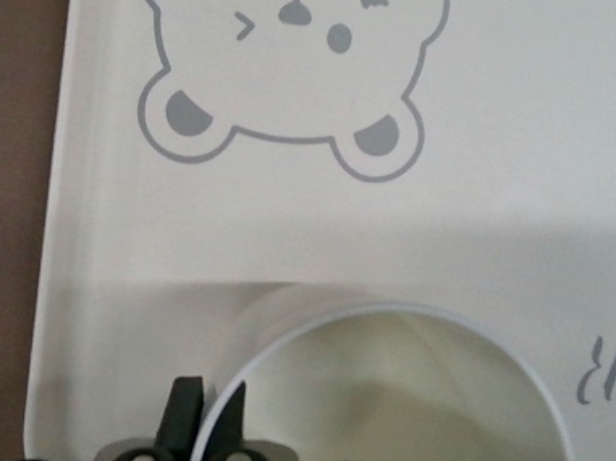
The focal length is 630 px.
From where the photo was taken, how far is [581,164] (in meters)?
0.224

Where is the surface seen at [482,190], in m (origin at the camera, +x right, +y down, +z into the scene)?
(0.058, -0.014, 0.217)

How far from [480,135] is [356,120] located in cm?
4.3

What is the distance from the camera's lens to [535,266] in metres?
0.221

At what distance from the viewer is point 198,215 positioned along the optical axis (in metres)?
0.198

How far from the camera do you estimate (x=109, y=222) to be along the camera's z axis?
192 millimetres

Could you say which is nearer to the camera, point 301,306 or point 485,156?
point 301,306

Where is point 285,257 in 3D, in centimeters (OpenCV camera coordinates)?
(-0.8, 0.9, 20.4)

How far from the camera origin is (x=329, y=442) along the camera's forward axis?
205mm

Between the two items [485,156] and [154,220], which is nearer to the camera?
[154,220]

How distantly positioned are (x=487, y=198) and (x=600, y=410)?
8.3 centimetres

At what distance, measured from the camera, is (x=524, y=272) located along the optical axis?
0.724ft

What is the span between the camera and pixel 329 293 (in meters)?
0.200

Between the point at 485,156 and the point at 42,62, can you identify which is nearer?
the point at 42,62

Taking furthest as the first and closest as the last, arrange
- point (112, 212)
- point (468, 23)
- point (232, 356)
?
point (468, 23) → point (112, 212) → point (232, 356)

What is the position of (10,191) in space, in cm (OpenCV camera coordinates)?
(-9.4, -1.2, 18.9)

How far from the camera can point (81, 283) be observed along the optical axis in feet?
0.625

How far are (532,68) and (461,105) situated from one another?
1.14 inches

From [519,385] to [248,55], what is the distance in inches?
4.90

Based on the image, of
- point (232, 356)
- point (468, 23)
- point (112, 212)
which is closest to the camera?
point (232, 356)

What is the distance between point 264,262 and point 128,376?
5.6 cm

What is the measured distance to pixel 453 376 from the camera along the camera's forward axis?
0.629 feet

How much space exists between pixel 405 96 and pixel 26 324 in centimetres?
14.3
